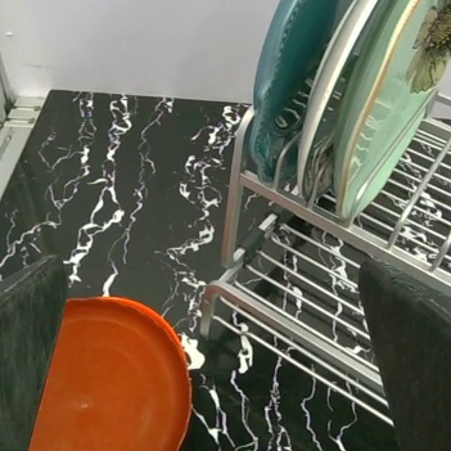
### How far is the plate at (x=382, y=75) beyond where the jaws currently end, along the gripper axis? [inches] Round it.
Along the tool axis, the plate at (x=382, y=75) sits beyond the tool tip by 5 inches.

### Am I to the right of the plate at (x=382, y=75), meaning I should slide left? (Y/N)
N

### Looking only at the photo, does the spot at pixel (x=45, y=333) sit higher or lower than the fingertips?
The spot at pixel (x=45, y=333) is lower in the photo.

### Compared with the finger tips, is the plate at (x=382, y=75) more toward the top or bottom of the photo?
The plate at (x=382, y=75) is closer to the top edge than the finger tips.

